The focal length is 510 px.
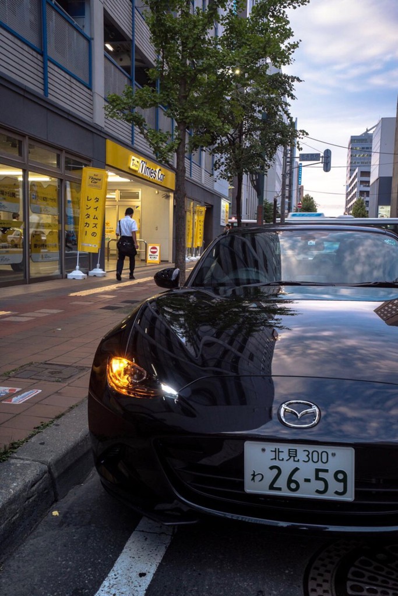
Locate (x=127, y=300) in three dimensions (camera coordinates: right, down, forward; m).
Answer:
(-1.23, 0.05, 8.80)

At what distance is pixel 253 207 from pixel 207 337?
236 feet

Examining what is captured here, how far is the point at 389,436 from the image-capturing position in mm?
1662

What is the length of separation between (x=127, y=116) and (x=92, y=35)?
20.2 ft

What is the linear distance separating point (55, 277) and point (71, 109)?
4039mm

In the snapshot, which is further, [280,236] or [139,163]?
[139,163]

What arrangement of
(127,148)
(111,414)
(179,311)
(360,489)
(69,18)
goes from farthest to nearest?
(127,148), (69,18), (179,311), (111,414), (360,489)

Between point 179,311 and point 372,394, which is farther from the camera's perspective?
point 179,311

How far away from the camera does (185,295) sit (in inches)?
116

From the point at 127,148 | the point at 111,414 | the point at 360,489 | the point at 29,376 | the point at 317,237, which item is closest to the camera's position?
the point at 360,489

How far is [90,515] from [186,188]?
71.4 ft

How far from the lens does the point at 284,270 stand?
3209 millimetres

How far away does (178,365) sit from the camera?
78.4 inches

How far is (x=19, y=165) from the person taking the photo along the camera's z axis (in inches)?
402

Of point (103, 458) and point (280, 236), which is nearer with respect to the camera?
point (103, 458)

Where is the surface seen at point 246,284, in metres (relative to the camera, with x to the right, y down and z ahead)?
(0.29, -0.08, 3.14)

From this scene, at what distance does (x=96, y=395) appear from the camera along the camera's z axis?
7.00 feet

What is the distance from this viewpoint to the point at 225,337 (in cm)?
215

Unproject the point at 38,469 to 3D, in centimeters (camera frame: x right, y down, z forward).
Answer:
(-75, 80, 237)

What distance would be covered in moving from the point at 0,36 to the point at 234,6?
4.24 m

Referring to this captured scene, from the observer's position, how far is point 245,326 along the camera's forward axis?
2266mm

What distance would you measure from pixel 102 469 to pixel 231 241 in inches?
75.9

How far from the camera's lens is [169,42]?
8.16 meters
